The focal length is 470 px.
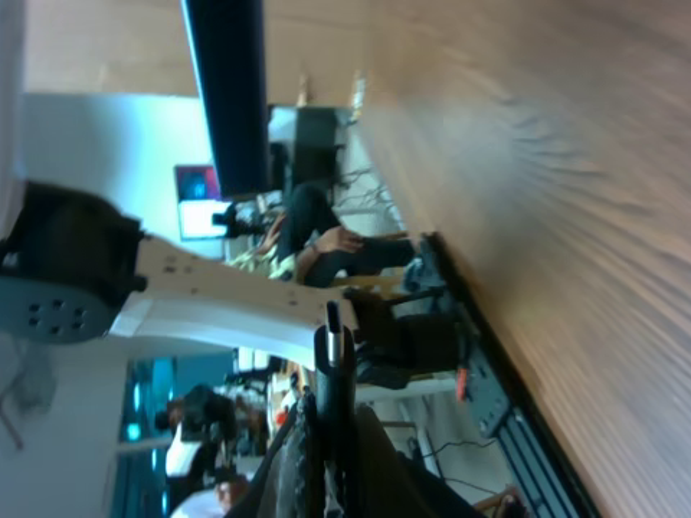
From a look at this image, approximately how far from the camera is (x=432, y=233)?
2.047 ft

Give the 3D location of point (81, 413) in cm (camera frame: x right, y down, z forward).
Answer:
(-213.5, 125.2, 376.2)

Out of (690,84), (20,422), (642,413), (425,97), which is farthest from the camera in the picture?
(20,422)

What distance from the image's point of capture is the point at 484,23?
1.666ft

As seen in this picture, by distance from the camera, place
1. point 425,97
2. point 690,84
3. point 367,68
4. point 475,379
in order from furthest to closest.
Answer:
point 367,68
point 425,97
point 475,379
point 690,84

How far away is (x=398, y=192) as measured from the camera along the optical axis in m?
0.792

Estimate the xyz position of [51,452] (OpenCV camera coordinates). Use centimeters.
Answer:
(-219.3, 144.4, 346.2)

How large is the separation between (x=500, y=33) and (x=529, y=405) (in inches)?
14.62

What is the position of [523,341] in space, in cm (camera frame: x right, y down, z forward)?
(17.2, 8.0, 45.1)

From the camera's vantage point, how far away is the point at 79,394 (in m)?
3.842

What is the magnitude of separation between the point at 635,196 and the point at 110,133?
3600 mm

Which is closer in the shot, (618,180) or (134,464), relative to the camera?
(618,180)

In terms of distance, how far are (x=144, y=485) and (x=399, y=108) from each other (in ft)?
12.760

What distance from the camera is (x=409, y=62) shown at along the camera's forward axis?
28.55 inches

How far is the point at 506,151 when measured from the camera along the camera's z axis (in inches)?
18.58

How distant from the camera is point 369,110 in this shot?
942 millimetres

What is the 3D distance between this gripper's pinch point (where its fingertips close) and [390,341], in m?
0.349

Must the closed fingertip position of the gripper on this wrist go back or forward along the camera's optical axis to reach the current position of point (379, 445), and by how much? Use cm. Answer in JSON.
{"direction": "back", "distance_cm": 2.0}

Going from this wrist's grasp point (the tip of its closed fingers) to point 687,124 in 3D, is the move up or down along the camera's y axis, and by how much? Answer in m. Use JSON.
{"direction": "up", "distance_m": 0.117}

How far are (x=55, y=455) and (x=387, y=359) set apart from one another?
399.1 centimetres

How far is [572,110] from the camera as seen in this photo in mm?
378

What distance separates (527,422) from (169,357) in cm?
410.4

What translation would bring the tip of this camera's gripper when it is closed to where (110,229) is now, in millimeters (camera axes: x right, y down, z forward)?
(-159, -54, 219)

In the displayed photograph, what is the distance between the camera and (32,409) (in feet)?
11.719

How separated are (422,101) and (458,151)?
145mm

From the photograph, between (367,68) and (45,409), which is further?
(45,409)

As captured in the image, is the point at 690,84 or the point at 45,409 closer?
the point at 690,84
